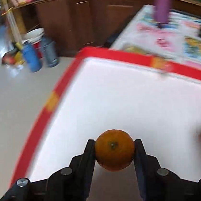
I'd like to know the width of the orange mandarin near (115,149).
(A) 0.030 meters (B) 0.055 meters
A
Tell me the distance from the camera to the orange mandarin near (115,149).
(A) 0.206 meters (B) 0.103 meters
B
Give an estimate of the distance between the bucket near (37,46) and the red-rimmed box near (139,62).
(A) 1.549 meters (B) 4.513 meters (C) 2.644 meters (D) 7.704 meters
A
